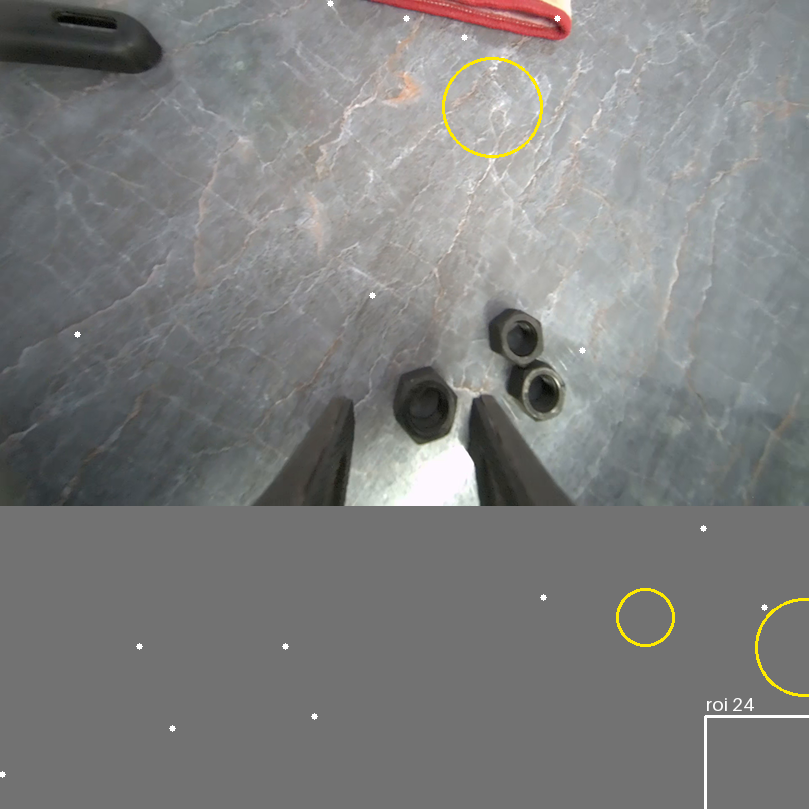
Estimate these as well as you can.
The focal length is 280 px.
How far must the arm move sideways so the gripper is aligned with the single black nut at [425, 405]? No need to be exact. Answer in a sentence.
It's 8 millimetres right.
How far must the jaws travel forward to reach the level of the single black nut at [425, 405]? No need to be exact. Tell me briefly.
Roughly 18 millimetres.
